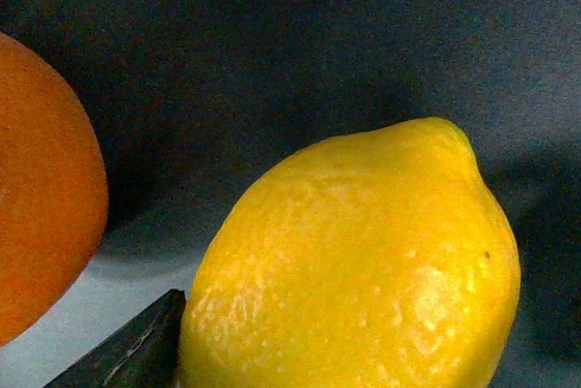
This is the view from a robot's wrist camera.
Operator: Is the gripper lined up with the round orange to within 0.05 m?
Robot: No.
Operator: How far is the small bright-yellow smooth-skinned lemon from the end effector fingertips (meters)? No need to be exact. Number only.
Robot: 0.03
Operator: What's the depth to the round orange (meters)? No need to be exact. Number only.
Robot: 0.10
